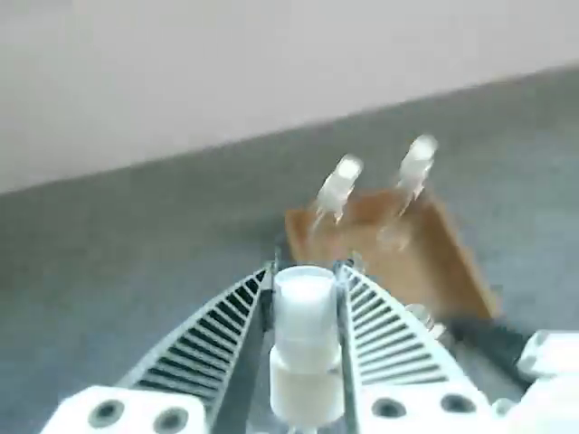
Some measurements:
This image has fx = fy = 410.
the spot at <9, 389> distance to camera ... 35.2 cm.
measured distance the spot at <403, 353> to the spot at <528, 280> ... 37.8 cm.
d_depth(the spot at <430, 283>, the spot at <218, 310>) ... 29.6 cm.
